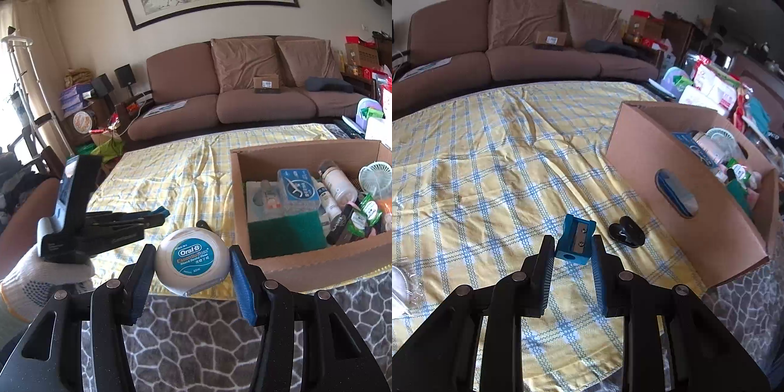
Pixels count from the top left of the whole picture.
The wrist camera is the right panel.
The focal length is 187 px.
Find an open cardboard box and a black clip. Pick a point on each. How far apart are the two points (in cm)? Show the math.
Open cardboard box: pixel (694, 217), depth ≈ 16.1 cm
Black clip: pixel (627, 231), depth ≈ 17.2 cm
Offset in the image plane ≈ 7.3 cm
Depth offset = 17.2 - 16.1 = 1.1 cm
Distance = sqrt(offset in the image plane^2 + depth offset^2) = sqrt(7.3^2 + 1.1^2) = 7.4 cm
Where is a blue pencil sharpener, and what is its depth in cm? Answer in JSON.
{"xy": [576, 243], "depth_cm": 12.4}
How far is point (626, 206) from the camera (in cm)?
21.2
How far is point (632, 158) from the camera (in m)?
0.218
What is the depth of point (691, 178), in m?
0.152
